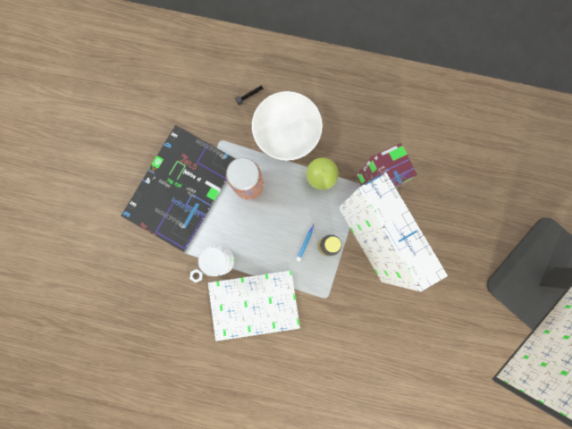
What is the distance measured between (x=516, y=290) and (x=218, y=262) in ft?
2.15

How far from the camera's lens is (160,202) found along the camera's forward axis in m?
1.08

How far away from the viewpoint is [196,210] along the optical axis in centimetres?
107.7

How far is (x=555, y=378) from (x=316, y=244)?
1.696 ft

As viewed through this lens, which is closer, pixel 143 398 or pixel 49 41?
pixel 143 398

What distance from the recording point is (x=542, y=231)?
1.07 metres

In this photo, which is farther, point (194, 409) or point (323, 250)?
point (194, 409)

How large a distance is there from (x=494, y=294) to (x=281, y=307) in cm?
47.1

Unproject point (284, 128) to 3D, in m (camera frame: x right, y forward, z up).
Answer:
(-0.003, 1.102, 0.198)

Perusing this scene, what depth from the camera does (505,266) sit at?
1.07 metres

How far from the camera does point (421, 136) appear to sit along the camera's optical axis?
1103 mm

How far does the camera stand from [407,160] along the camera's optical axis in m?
0.91

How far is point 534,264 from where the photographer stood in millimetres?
1066

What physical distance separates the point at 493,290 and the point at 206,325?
64.0 cm

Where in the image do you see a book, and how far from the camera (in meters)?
(253, 306), 1.055 meters

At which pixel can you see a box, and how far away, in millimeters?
(390, 164), 906 millimeters

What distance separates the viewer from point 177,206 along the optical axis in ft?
3.54

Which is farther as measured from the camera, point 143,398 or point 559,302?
point 143,398

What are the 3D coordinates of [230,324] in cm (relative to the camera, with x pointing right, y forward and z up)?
(-12.2, 105.1, -24.2)
